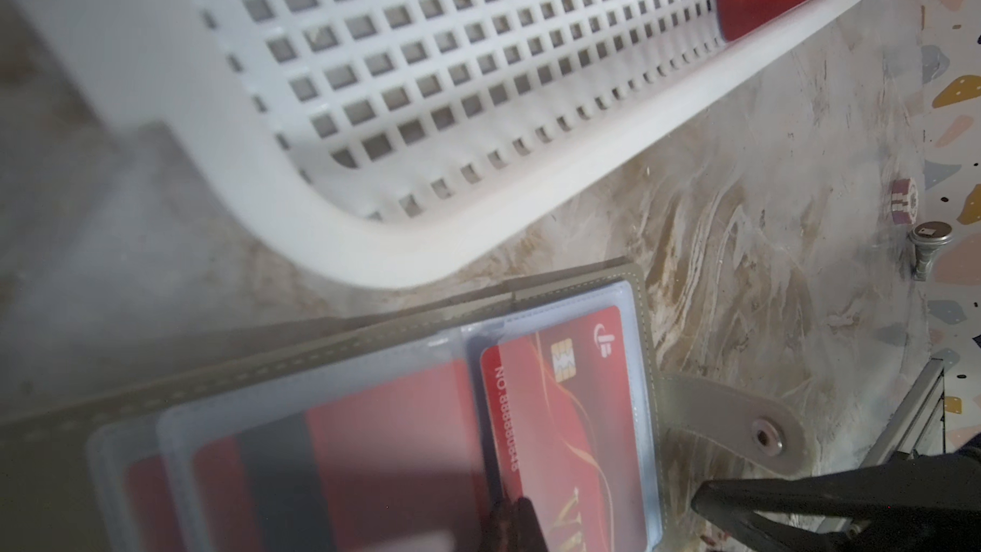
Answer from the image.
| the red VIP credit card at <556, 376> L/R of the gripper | right |
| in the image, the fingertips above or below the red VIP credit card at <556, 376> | below |
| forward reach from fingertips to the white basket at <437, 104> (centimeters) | 4.4 |
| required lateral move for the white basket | left |
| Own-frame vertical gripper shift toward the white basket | up |
